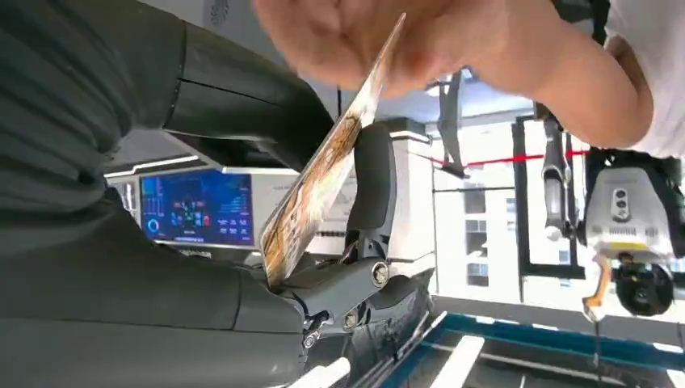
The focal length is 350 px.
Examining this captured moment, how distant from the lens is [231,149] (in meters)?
1.023

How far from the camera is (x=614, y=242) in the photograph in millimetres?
1460

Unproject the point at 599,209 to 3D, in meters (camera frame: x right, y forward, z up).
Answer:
(1.111, 1.498, -0.057)

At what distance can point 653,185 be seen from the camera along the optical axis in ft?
4.499

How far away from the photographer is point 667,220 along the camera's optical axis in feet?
4.457

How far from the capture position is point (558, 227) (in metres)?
1.678

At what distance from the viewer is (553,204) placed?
1701 millimetres

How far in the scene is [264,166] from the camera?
101.8 centimetres

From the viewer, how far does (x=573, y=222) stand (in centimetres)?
171.8

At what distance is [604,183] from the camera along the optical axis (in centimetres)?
148.7
